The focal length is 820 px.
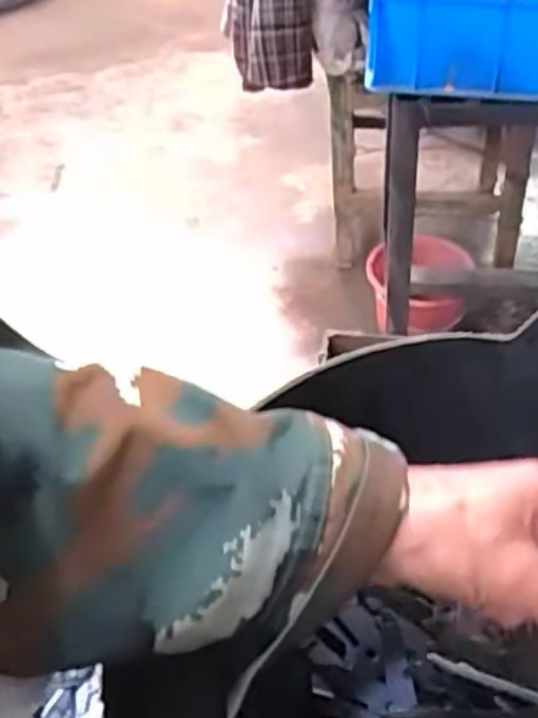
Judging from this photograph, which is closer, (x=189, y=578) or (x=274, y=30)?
(x=189, y=578)

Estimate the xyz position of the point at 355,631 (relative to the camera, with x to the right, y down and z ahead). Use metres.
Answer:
(0.049, 0.155, 0.456)

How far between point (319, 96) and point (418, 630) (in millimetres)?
2332

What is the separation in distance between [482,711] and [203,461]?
206 mm

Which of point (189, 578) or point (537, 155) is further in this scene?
point (537, 155)

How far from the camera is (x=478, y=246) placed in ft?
6.255

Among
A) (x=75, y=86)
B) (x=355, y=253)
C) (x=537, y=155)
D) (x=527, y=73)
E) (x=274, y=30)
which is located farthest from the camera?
(x=75, y=86)

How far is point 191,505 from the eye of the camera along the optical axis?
1.073ft

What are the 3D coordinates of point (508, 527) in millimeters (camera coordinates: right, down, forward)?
(100, 71, 334)

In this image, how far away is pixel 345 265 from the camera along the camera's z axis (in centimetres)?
191.1

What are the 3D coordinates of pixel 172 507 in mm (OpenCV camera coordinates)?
(-37, 59, 326)

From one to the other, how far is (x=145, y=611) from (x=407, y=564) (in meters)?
0.106

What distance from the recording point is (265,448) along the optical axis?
0.336m

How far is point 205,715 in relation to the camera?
418 millimetres

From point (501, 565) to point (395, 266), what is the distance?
41.01 inches

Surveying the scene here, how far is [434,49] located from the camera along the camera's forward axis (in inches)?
42.74

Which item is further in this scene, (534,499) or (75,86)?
(75,86)

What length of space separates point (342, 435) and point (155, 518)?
8.6 centimetres

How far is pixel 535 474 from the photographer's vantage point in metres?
0.353

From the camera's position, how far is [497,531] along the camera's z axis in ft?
1.090

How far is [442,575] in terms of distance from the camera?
0.329m

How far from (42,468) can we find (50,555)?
36 millimetres

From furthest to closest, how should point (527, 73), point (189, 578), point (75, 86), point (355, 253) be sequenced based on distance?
point (75, 86) → point (355, 253) → point (527, 73) → point (189, 578)
